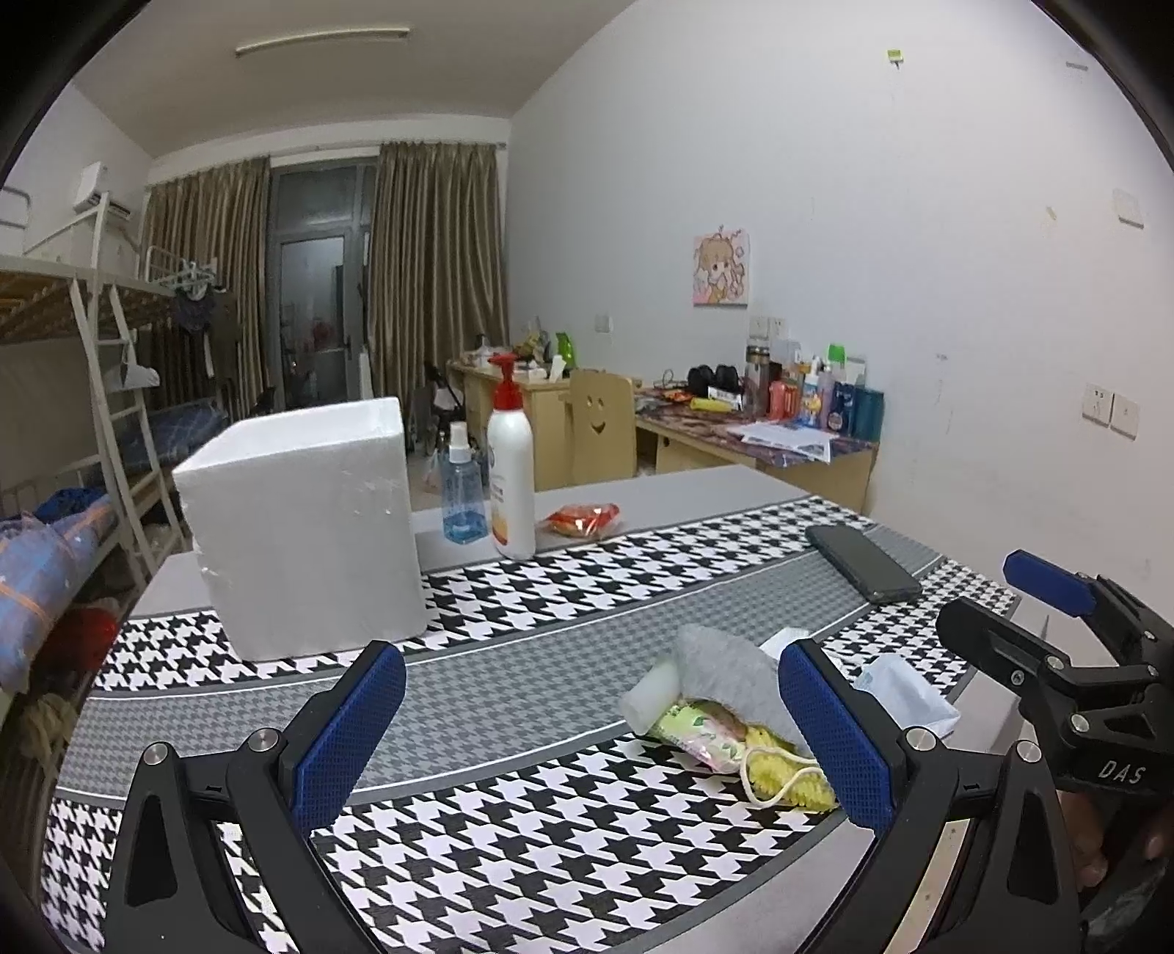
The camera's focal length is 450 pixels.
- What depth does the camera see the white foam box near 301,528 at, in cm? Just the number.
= 25.4
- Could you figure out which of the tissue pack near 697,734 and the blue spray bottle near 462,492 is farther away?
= blue spray bottle
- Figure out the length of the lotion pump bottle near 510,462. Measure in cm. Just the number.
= 19.8
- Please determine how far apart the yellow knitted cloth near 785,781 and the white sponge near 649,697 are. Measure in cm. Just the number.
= 8.7
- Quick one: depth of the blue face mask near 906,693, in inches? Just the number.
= 8.7
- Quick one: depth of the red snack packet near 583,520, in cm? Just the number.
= 49.1
